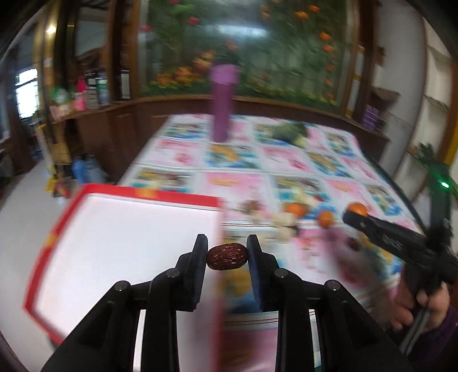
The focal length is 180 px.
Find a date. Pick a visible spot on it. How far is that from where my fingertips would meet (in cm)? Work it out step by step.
Where the fingertips would meet: pixel (226, 239), depth ≈ 13.1 cm
Date: pixel (227, 257), depth ≈ 11.1 cm
Ahead = object depth - fingertip depth = 11.1 - 13.1 = -2.0 cm
Right of the fingertips ≈ 0.0 cm
Down from the fingertips ≈ 0.7 cm
Distance = √(ahead² + right² + down²) = √((-2.0)² + 0.0² + 0.7²) = 2.1 cm
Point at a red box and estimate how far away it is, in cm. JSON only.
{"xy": [138, 197], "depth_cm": 27.3}
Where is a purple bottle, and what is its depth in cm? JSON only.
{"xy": [222, 106], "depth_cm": 43.1}
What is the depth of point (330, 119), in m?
1.24
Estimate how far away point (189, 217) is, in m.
0.27
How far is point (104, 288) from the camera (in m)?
0.16
